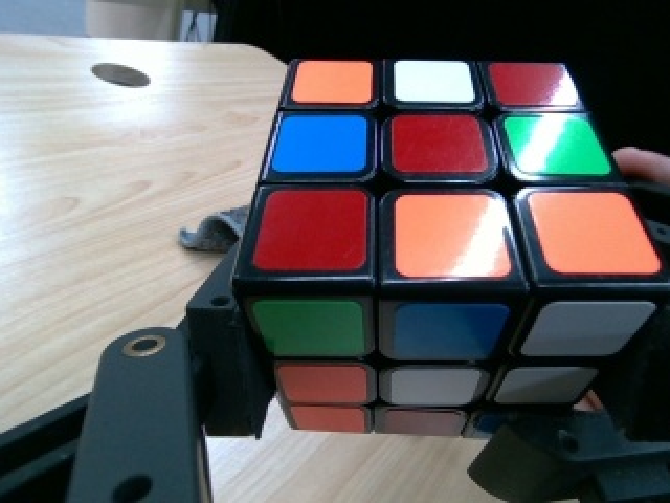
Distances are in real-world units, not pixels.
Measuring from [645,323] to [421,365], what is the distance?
0.036 metres

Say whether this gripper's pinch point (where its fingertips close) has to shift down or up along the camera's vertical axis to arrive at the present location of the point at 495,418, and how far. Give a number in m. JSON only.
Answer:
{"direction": "down", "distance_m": 0.026}

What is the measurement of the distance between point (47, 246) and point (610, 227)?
27.5 centimetres

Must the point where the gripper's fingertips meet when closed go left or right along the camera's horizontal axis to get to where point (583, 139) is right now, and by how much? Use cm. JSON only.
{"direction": "right", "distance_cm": 2.7}

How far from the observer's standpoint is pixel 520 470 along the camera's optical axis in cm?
8.6

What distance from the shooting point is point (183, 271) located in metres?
0.275

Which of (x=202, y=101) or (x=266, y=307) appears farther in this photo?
(x=202, y=101)

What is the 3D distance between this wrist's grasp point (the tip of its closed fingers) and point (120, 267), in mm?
204

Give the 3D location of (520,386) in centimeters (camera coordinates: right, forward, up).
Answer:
(3.4, 8.1, -2.5)

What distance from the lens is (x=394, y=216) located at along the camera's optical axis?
73 millimetres

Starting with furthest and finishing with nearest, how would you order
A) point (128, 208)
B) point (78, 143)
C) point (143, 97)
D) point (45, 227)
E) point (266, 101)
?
point (266, 101)
point (143, 97)
point (78, 143)
point (128, 208)
point (45, 227)

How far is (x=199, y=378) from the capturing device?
0.241 ft

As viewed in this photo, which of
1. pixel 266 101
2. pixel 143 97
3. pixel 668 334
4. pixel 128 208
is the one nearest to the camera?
pixel 668 334

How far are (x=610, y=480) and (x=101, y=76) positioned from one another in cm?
48.1

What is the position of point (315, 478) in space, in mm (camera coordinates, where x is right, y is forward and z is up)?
(-8, 202, -101)

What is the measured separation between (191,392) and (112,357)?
0.056ft

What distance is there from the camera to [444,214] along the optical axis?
2.86 inches

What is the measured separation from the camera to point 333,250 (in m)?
0.070

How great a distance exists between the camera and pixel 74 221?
11.01 inches

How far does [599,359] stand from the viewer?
0.241 feet

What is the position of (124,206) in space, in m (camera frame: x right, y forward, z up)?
(-0.134, 0.303, 0.029)

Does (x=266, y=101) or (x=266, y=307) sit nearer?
(x=266, y=307)

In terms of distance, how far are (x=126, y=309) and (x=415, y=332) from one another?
0.682ft

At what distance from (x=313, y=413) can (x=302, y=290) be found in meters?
0.041

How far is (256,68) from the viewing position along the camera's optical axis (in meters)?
0.582

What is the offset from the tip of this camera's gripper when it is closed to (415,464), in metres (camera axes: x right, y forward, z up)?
(0.021, 0.110, -0.098)

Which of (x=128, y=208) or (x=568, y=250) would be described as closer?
(x=568, y=250)
